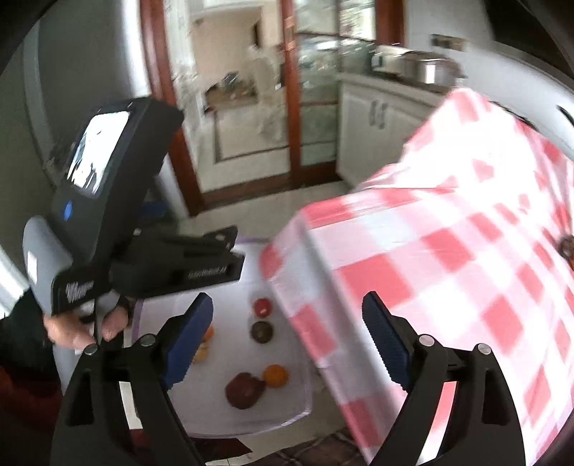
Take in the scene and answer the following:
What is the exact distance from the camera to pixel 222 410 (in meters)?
0.288

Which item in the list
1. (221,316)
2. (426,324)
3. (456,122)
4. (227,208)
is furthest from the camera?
(227,208)

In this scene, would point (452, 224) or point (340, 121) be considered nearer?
point (452, 224)

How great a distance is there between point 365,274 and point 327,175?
149.8 centimetres

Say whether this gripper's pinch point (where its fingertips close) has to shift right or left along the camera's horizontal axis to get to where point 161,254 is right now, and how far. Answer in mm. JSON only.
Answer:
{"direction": "left", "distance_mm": 74}

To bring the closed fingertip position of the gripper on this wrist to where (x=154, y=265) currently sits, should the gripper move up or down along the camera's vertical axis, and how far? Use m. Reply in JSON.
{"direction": "up", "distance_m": 0.022}

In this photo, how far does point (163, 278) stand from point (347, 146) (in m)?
1.373

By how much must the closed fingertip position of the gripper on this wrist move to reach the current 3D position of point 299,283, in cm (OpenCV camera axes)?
(1.2, 1.6, 12.4)

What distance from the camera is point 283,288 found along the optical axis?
26.7 centimetres

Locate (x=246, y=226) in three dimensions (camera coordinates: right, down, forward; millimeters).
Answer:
(-248, -71, 1323)

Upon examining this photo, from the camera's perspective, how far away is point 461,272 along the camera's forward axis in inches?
7.93

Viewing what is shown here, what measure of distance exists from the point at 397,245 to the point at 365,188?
0.399 ft

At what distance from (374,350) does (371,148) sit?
110.3 cm

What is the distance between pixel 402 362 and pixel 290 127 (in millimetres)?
1504

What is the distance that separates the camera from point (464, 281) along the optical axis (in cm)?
19.2

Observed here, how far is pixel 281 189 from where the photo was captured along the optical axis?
1589 millimetres

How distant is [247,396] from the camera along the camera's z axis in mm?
282

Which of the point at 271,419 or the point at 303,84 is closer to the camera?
the point at 271,419

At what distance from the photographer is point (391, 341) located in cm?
7.7

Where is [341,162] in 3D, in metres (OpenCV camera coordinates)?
(0.361, -0.512, 1.409)

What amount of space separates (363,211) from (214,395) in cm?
39.7

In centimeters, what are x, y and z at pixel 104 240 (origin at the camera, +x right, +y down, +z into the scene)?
(-8.8, 0.1, 7.9)

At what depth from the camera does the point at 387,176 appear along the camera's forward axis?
0.304 m

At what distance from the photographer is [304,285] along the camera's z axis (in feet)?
0.811

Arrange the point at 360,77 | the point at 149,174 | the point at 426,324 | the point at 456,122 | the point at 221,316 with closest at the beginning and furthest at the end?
the point at 149,174, the point at 426,324, the point at 456,122, the point at 221,316, the point at 360,77

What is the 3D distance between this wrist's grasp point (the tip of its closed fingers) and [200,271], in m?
0.062
